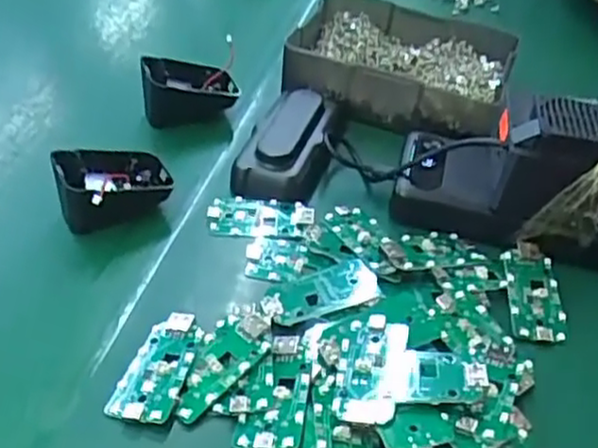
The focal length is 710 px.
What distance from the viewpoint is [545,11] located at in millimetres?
708

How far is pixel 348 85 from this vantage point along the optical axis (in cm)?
51.5

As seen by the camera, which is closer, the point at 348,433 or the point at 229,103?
the point at 348,433

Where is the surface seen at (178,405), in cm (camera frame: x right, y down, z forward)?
(-5.7, 8.6, 33.0)

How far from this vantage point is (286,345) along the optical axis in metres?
0.358

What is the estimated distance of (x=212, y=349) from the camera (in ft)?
1.159

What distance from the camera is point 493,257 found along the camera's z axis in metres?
0.432

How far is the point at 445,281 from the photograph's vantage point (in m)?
0.400

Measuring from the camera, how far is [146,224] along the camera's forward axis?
0.444 m

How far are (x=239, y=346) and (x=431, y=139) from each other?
8.07 inches

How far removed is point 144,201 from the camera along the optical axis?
43.0cm

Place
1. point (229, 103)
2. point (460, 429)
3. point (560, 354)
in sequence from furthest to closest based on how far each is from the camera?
1. point (229, 103)
2. point (560, 354)
3. point (460, 429)

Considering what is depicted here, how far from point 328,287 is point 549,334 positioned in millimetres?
124

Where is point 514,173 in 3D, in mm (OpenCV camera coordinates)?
(123, -29, 407)

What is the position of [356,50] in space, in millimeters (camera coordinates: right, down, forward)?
(46, -140, 574)

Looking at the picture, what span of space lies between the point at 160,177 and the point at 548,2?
1.479 feet

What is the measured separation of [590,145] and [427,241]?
0.105 m

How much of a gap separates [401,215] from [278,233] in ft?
0.265

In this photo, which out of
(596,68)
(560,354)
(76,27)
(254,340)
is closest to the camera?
(254,340)

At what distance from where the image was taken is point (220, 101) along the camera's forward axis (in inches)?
20.66

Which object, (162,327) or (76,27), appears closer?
(162,327)

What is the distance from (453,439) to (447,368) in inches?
1.43

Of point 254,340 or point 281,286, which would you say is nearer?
point 254,340
